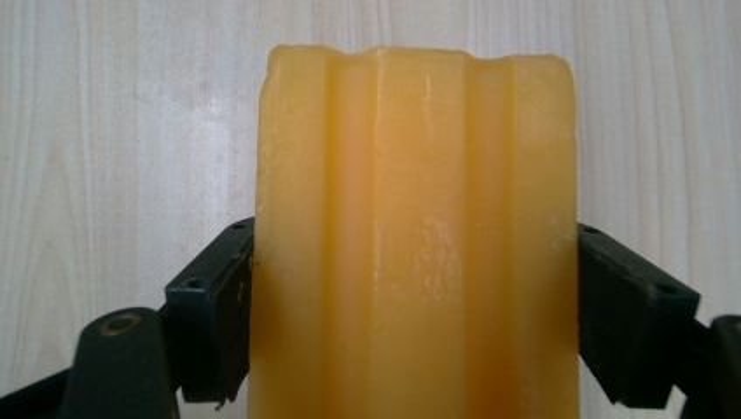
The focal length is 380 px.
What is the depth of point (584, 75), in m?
0.189
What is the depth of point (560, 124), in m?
0.080
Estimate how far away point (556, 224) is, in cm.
7.8
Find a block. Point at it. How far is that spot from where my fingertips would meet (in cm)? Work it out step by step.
Where the fingertips would meet: pixel (399, 231), depth ~ 11.2 cm
Block: pixel (416, 175), depth ~ 7.6 cm
Ahead = object depth - fingertip depth = 7.6 - 11.2 = -3.6 cm
Right of the fingertips ~ 0.1 cm
Down from the fingertips ~ -1.3 cm
Distance = sqrt(ahead**2 + right**2 + down**2) = sqrt((-3.6)**2 + 0.1**2 + (-1.3)**2) = 3.8 cm
